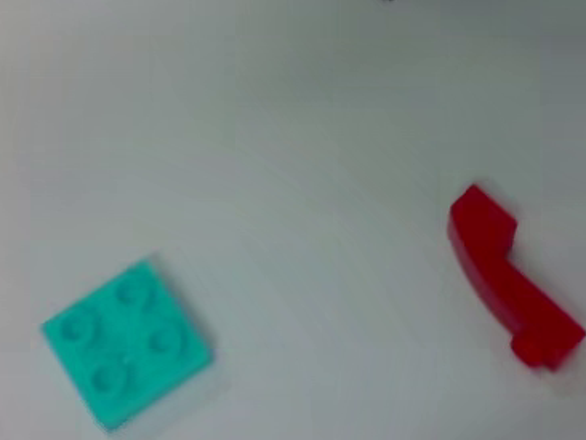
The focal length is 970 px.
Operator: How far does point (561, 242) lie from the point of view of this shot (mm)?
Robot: approximately 253 mm
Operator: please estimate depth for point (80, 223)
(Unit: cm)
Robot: approximately 26.7 cm
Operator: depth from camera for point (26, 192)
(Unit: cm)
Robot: approximately 27.2 cm
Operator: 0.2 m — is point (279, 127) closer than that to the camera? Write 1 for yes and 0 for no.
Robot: 0
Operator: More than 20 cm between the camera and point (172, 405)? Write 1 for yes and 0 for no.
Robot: 1
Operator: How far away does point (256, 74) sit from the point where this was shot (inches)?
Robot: approximately 11.1 in
